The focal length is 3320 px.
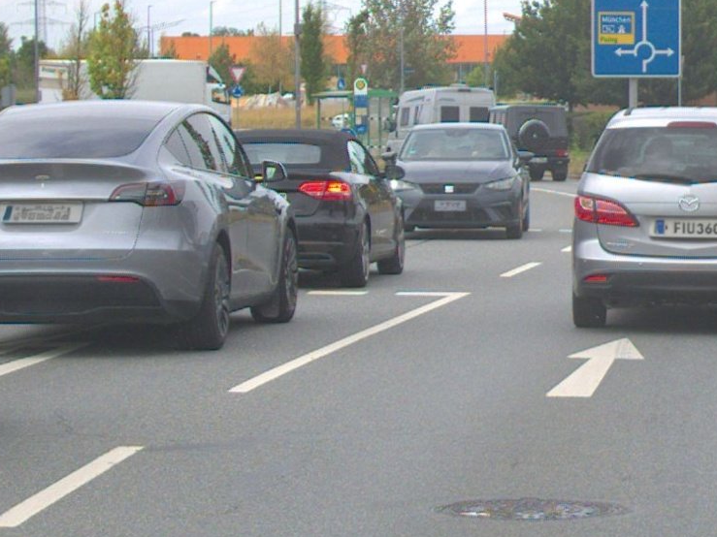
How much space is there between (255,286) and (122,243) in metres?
1.25

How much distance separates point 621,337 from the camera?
22.8 meters

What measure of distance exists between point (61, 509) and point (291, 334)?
1024cm

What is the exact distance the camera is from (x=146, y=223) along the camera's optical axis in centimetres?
2072

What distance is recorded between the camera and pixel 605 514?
12886mm

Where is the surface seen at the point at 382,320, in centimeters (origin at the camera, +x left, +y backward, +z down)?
(-18, -2483, 39)

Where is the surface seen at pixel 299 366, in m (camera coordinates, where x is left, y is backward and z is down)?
(0.36, -20.46, 0.60)

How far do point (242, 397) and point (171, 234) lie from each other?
274 cm

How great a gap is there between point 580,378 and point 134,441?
4.25 m

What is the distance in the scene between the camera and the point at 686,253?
74.2ft

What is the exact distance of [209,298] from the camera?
20857 millimetres

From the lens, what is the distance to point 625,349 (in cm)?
2157

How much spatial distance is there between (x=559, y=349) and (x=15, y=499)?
8.70 m

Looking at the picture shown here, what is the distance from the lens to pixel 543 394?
18.4 metres

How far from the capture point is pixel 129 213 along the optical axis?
67.9 ft

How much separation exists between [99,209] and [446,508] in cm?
822

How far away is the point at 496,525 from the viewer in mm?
12426

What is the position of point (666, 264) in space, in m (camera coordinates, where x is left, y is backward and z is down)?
(-2.10, -22.61, -0.03)
